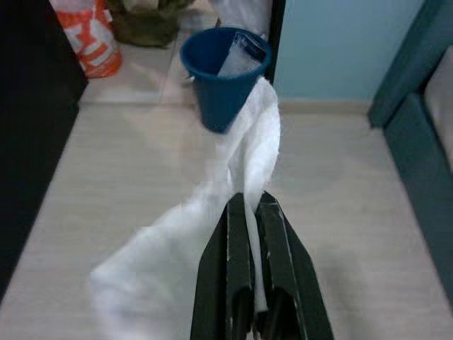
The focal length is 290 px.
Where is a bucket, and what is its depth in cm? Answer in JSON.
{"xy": [222, 95], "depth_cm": 92.2}
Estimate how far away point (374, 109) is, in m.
1.099
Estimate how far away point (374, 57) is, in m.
0.965
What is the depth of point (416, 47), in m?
0.858
